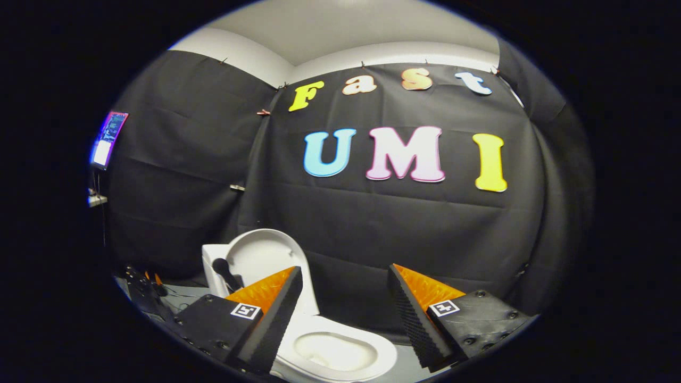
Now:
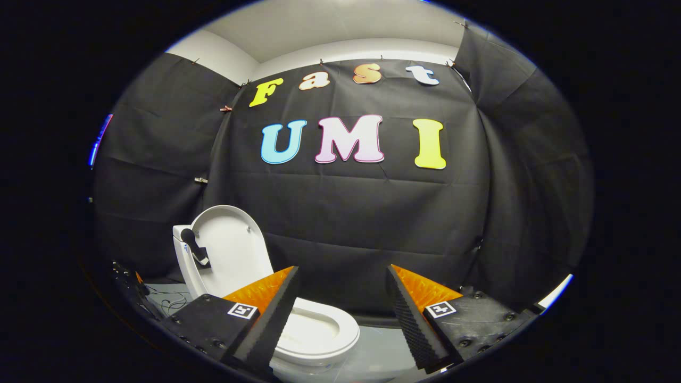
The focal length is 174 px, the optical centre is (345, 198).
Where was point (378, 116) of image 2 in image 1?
[437, 128]
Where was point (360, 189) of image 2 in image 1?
[417, 212]
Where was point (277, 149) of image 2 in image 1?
[323, 160]
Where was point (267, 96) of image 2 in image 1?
[308, 100]
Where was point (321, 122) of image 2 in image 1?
[372, 132]
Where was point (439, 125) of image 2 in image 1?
[500, 142]
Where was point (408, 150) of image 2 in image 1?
[469, 169]
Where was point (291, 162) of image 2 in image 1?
[339, 176]
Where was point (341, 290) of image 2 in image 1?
[381, 314]
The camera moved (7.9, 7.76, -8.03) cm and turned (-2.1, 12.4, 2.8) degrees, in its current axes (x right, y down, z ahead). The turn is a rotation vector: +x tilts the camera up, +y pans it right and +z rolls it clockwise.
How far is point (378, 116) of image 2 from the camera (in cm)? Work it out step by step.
Match in image 1: (437, 128)
Lens distortion: too large to triangulate
Estimated depth ≈ 84.3 cm
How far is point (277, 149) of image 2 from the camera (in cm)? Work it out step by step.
Match in image 1: (323, 160)
Lens distortion: too large to triangulate
Estimated depth ≈ 97.8 cm
